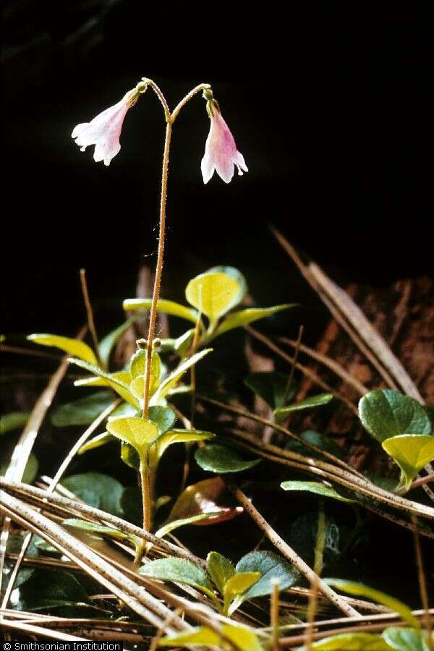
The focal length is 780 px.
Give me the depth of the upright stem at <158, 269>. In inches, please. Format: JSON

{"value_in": 4.4}

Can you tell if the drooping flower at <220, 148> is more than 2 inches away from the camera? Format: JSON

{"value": true}

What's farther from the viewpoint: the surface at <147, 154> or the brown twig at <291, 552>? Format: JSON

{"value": "surface at <147, 154>"}

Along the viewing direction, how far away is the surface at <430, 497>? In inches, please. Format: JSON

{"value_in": 4.8}

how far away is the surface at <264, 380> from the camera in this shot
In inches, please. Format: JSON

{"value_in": 5.8}

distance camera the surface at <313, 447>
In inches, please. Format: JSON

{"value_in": 5.1}

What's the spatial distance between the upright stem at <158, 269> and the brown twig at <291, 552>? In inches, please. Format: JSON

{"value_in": 1.8}

